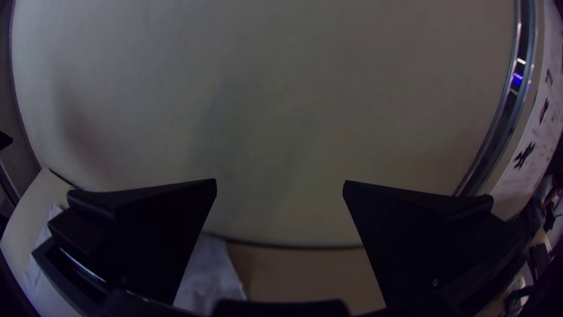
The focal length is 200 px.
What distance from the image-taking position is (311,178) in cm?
29.9

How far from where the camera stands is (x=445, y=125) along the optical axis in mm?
246

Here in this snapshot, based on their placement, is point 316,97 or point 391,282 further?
point 316,97

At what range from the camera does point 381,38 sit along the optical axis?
0.195 m

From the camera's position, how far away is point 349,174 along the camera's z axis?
0.295 metres

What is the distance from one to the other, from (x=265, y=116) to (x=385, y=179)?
0.223 m

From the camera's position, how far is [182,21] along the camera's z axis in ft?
0.624

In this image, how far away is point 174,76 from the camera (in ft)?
0.738

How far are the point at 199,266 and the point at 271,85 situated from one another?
35.3cm

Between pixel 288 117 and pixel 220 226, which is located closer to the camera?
pixel 288 117

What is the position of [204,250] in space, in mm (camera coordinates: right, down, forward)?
(-154, 236, 339)

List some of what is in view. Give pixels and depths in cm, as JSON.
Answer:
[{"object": "t-shirt", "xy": [204, 273], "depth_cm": 29.6}]

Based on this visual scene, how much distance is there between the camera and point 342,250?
380 mm

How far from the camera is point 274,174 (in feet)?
0.973

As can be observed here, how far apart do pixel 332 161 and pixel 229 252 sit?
27.6 cm

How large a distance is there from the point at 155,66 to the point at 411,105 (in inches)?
13.74

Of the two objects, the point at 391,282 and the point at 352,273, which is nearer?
the point at 391,282

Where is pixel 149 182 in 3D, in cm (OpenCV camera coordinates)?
(-25.7, 9.6, 32.7)
